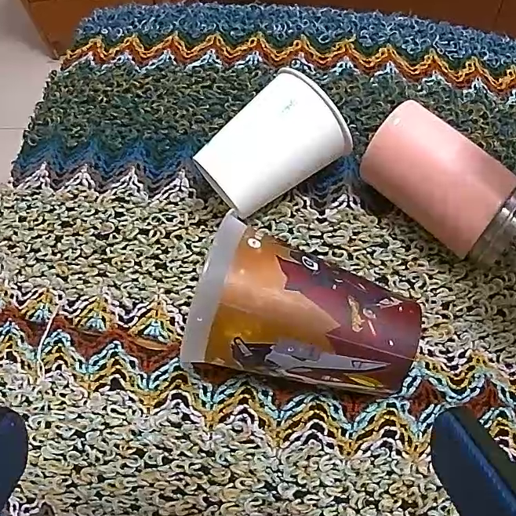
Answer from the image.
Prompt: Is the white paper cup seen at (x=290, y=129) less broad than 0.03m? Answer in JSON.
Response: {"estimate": false}

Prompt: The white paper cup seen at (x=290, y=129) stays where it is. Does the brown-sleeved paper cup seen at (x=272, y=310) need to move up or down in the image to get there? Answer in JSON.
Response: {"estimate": "up"}

